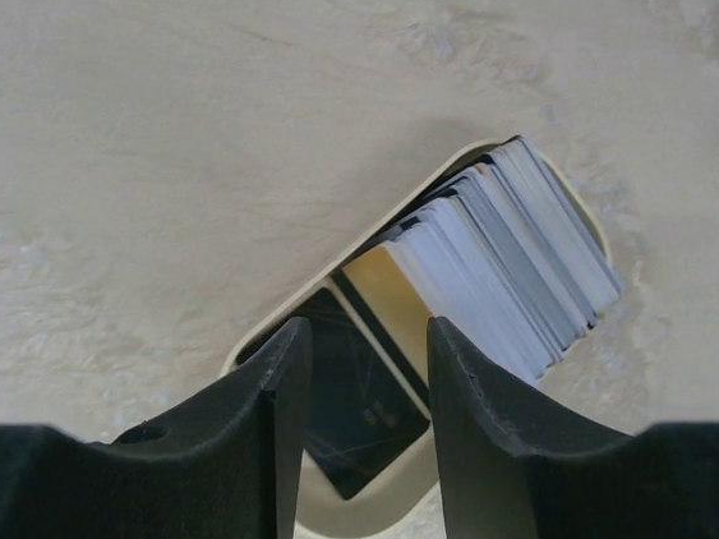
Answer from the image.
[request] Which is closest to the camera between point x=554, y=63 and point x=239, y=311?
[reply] Point x=239, y=311.
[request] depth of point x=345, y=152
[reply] Around 27.6 cm.
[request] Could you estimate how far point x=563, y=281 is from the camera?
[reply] Around 24.0 cm.
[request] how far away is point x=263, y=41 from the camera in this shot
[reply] Around 26.9 cm.
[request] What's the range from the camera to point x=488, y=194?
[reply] Around 23.4 cm.
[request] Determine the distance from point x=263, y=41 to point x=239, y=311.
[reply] Around 13.0 cm.
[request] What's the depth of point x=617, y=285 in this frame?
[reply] Around 24.8 cm.
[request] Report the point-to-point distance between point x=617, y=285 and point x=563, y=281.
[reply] Around 2.9 cm.
